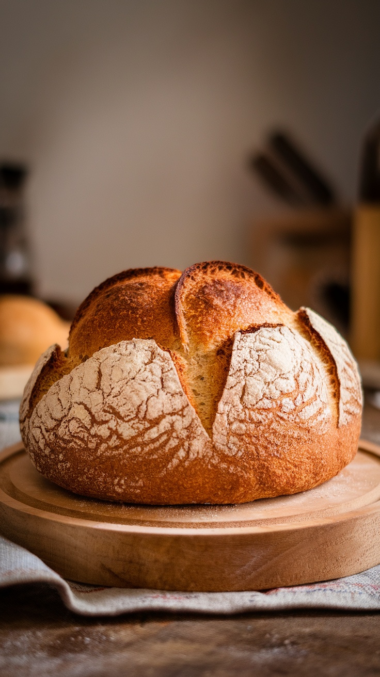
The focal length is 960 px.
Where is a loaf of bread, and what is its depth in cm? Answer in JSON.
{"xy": [193, 391], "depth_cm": 62.8}
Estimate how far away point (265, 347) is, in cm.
62.7
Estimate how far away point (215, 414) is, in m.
0.609
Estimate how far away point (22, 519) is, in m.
0.599
